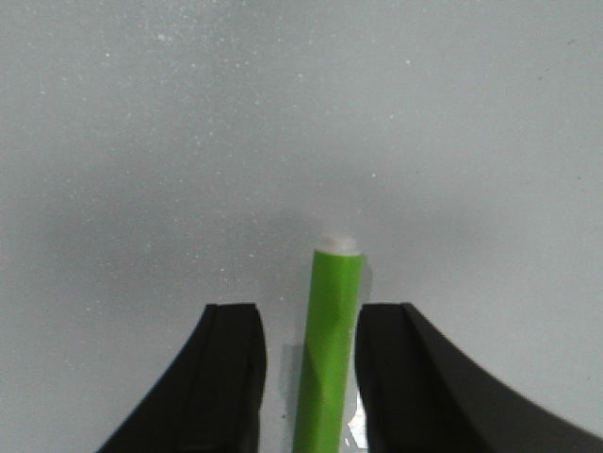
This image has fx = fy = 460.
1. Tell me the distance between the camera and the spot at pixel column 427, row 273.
Roughly 157 millimeters
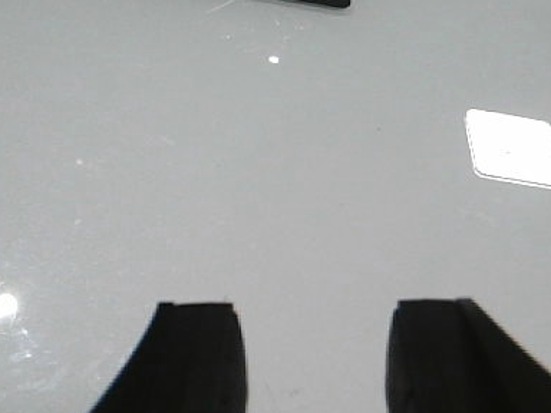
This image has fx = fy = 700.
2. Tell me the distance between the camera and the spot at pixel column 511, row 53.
Roughly 598 millimeters
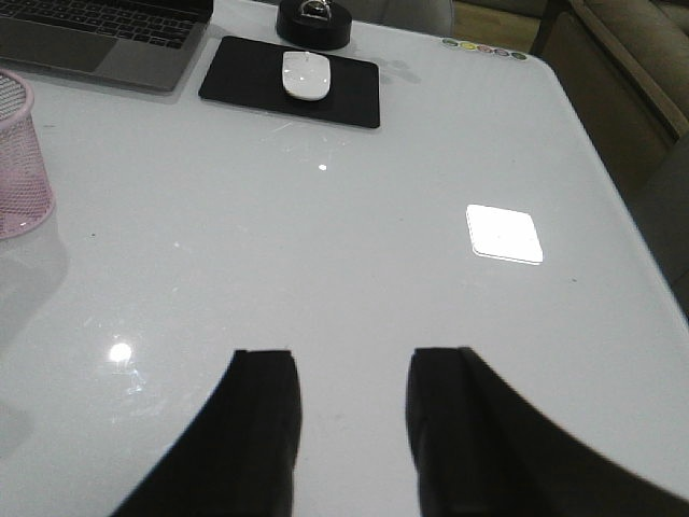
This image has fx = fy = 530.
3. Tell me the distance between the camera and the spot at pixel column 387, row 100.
Roughly 662 millimeters
